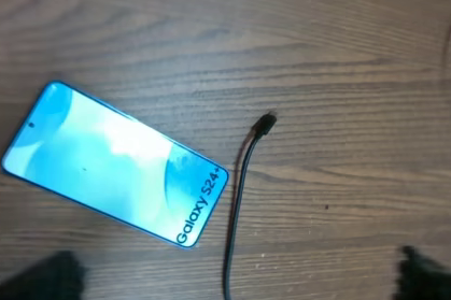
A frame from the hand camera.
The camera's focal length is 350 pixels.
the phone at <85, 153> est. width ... 7.4 centimeters
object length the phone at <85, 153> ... 15.6 centimeters
